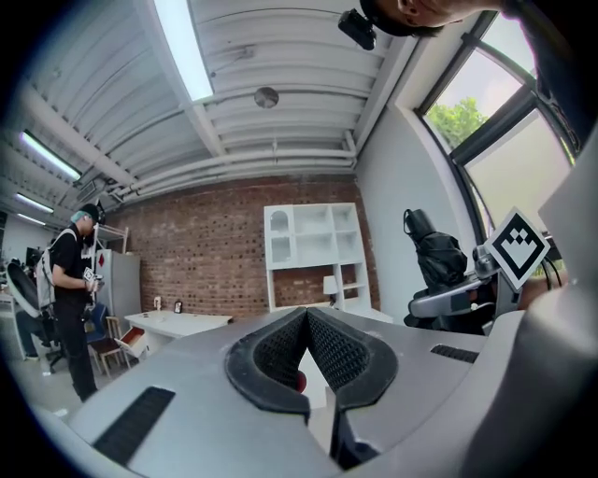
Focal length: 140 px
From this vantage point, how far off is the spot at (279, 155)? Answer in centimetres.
142.8 cm.
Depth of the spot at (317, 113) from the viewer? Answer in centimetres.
129.1 cm.
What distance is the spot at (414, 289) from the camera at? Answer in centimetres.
108.1 cm.
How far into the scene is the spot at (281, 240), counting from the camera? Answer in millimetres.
1349 mm.
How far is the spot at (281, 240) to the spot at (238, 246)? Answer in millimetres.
618 mm.
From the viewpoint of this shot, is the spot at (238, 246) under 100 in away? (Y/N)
Y.
